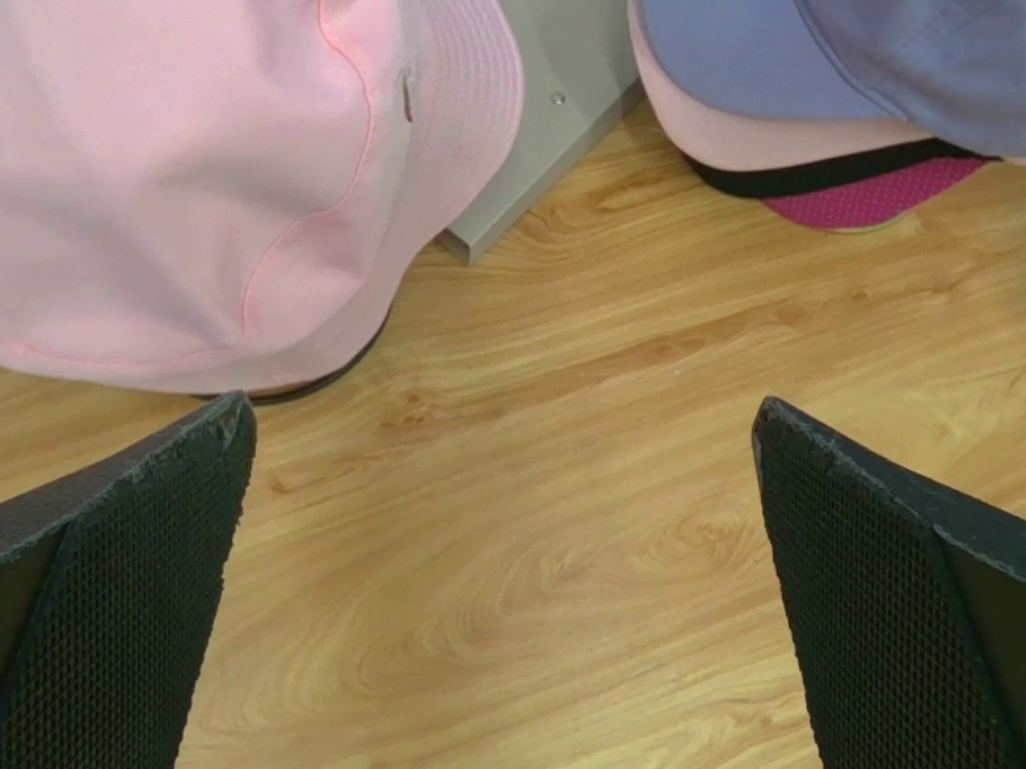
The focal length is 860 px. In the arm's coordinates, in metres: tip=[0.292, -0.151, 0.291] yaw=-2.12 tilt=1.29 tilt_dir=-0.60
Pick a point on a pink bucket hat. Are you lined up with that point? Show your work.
Pink bucket hat: at (163, 122)
Spot straight below the gripper: (396, 574)
Offset right in the picture ≈ -0.078 m
Offset up in the picture ≈ 0.082 m
Picture right, in the arm's axes = (cos(yaw), sin(yaw)) = (cos(-2.12), sin(-2.12)) = (-0.522, -0.853)
Picture up, in the arm's axes = (-sin(yaw), cos(yaw)) = (0.853, -0.522)
Move = offset right × picture right + offset up × picture up = -0.078 × (-0.522, -0.853) + 0.082 × (0.853, -0.522) = (0.111, 0.024) m
Target = tip + move = (0.292, -0.151) + (0.111, 0.024) = (0.403, -0.127) m
Distance to move = √(0.111² + 0.024²) = 0.114 m
Lined up (within 0.02 m)? 0.114 ≥ 0.02, so no
